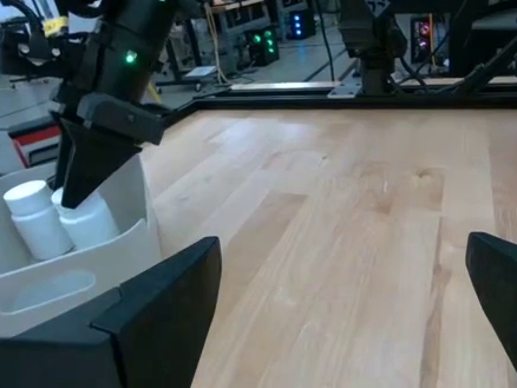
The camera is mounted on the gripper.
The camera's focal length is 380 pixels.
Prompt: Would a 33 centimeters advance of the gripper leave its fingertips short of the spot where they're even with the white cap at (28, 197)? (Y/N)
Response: N

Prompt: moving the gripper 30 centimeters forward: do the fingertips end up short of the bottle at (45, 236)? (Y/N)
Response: N

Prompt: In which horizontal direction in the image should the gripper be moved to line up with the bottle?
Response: left

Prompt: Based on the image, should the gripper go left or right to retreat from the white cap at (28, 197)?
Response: right

